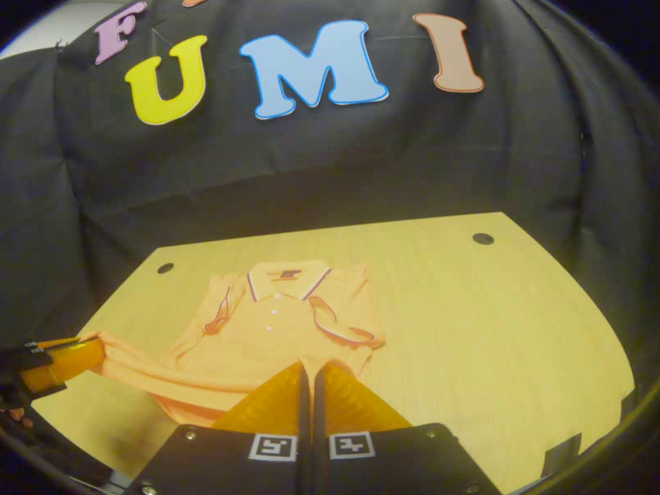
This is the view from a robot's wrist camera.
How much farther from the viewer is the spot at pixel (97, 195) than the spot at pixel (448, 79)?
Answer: The spot at pixel (97, 195) is farther by 7.3 inches.
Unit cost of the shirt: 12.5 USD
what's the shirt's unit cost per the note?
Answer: 12.5 USD
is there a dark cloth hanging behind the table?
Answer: Yes, a black cloth hangs behind the table.
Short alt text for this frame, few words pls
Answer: Gripper handling a polo shirt on a table
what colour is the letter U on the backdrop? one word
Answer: Yellow
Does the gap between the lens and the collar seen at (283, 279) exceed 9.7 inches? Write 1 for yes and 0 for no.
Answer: 1
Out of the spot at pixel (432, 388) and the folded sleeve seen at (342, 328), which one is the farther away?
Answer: I think the folded sleeve seen at (342, 328).
